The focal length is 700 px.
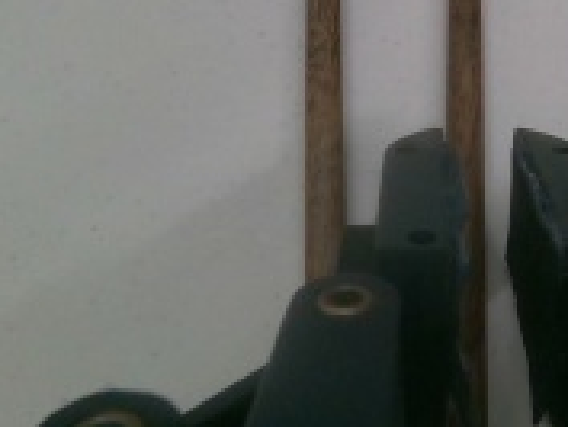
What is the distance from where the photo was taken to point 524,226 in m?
0.085

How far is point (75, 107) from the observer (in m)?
0.116

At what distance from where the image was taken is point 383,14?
0.122 meters

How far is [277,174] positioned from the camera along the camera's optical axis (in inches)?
4.48

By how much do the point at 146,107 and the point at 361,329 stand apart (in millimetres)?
65

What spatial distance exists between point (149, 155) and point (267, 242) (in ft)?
0.076

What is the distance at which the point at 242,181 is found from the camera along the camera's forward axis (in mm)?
113

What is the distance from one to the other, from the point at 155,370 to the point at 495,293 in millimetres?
52

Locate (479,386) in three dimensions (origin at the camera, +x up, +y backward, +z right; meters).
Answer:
(-0.026, -0.102, 0.029)

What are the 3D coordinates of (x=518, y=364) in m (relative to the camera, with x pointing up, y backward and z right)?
(-0.023, -0.103, 0.036)

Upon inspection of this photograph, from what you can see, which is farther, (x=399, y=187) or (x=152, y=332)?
(x=152, y=332)

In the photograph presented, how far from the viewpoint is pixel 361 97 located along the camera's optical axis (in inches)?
4.63

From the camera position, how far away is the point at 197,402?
10.4 centimetres

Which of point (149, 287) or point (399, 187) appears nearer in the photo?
point (399, 187)

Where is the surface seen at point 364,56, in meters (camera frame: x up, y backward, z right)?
(0.028, -0.120, 0.014)

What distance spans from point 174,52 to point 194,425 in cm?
7.1

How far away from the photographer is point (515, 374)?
0.103 m

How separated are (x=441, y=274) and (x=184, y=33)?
6.9cm

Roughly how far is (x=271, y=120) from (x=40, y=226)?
0.124ft

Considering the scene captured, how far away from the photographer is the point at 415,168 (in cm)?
8.7

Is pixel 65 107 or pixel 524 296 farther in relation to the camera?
pixel 65 107
